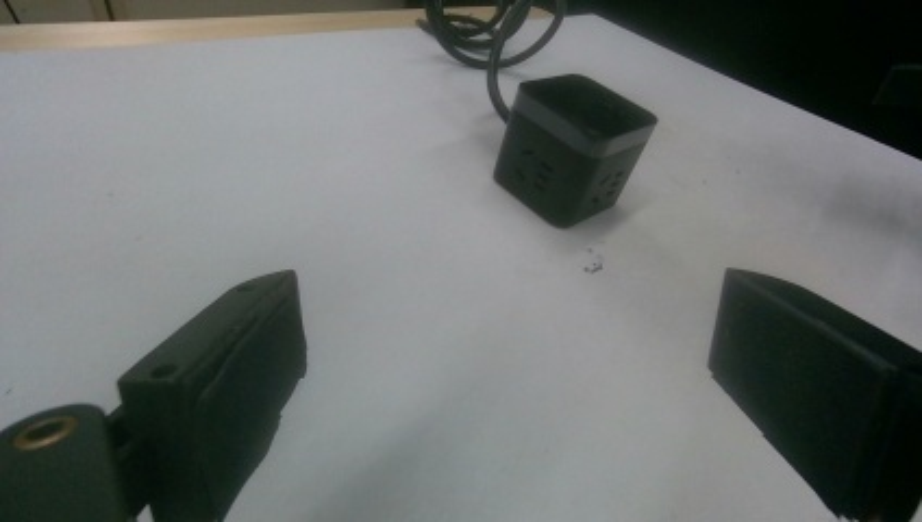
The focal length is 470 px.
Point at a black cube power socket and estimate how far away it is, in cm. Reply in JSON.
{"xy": [577, 131], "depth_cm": 22.1}
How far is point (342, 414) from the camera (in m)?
0.155
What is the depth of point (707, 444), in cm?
17.6
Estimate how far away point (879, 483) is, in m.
0.061
